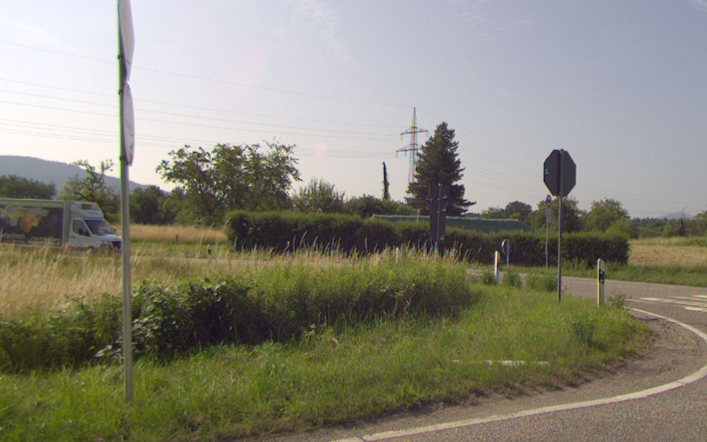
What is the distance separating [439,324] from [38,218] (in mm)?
31962

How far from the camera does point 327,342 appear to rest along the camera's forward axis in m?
7.29

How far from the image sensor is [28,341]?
672cm

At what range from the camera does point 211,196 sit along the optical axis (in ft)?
185

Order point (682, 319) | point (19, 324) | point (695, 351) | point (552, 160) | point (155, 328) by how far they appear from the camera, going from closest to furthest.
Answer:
point (19, 324) < point (155, 328) < point (695, 351) < point (682, 319) < point (552, 160)

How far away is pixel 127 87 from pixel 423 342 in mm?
4157

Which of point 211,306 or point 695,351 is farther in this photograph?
point 695,351

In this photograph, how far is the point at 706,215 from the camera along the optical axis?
194ft

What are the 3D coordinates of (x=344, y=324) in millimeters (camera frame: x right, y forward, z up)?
(-102, 8189, -1250)

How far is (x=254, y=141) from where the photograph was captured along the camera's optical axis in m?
79.9

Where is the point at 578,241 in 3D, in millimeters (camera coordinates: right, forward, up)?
(10671, 30257, -921)

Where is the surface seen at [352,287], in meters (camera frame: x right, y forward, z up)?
(-0.01, 8.99, -0.87)

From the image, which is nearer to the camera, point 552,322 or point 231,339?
point 231,339

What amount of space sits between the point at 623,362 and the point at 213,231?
132 feet

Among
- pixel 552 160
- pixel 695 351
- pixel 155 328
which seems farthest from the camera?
pixel 552 160

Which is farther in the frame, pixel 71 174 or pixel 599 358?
pixel 71 174

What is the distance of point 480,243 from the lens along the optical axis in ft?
109

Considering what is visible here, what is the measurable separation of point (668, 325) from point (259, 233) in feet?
99.4

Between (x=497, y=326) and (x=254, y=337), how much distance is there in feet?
10.2

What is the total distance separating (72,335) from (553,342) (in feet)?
17.6

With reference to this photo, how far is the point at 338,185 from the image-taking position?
6116 cm

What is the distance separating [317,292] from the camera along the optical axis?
866 cm

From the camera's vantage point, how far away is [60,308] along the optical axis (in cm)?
738
